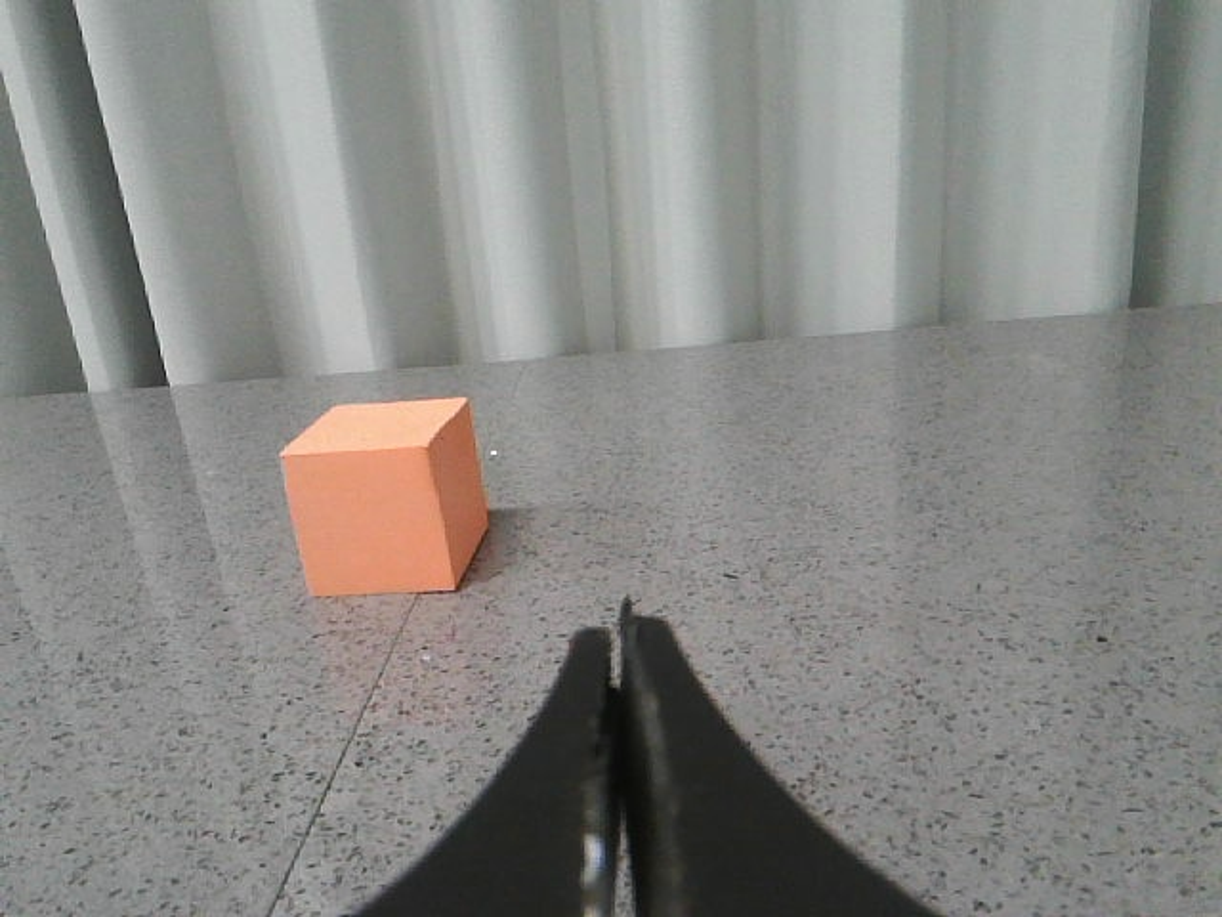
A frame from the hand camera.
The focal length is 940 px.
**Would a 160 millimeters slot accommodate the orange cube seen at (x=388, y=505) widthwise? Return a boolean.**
True

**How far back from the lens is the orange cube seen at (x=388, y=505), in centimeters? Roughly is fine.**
36

